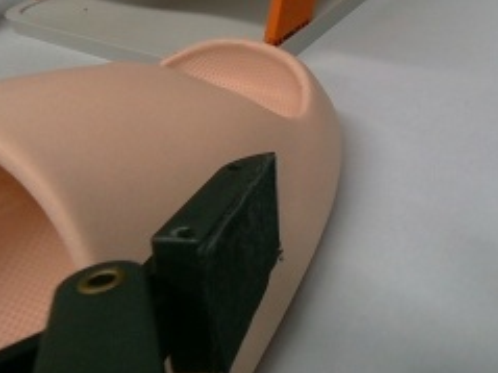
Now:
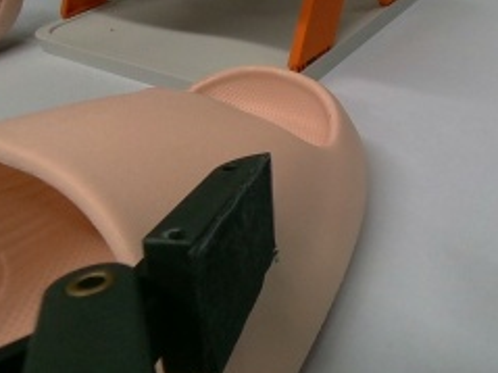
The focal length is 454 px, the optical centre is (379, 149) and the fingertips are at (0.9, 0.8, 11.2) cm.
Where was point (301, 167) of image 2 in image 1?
[270, 140]
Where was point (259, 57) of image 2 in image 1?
[235, 32]
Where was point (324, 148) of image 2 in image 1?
[295, 120]
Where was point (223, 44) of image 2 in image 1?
[200, 21]
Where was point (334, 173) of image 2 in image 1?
[305, 146]
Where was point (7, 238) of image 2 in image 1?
out of view
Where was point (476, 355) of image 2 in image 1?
[453, 326]
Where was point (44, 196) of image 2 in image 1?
out of view
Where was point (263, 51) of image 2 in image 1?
[240, 26]
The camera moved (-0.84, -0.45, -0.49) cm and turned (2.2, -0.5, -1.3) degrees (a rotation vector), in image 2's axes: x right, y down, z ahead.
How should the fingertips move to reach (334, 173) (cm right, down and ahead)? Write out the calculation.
In image 1: (305, 146)
Lens distortion: small
With the camera's turn undone = (305, 146) rotated by (-2.2, 0.5, 1.3) degrees = (309, 162)
Parallax in x = 309 - 334 = -25 px
Pixels from centre = 309 - 379 = -70 px
Depth = (focal length × move right - pixels from centre × move ahead) / parallax = (454 × (-0.84) - (-70) × (-0.49)) / (-25) = (-381.36 - 34.3) / (-25) = -415.66 / (-25) = 16.6 cm
Right of the camera = (x - centre x) × depth / focal length = (334 - 379) × 16.6 / 454 = -1.6 cm
Down from the camera = (y - centre y) × depth / focal length = (173 - 149) × 16.6 / 454 = 0.9 cm
Offset = (right, down, depth) - fingertips = (-1.6, 0.9, 16.6) - (0.9, 0.8, 11.2) = (-2.5, 0.1, 5.4) cm
Between the fingers? no
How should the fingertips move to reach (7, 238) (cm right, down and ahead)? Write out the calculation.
In image 1: out of view, so can't triangulate
Estimated depth ≈ 13.6 cm
Right of the camera ≈ -11.3 cm
Down from the camera ≈ 2.7 cm
Offset = (right, down, depth) - fingertips = (-11.3, 2.7, 13.6) - (0.9, 0.8, 11.2) = (-12.2, 1.9, 2.4) cm
Between the fingers? no
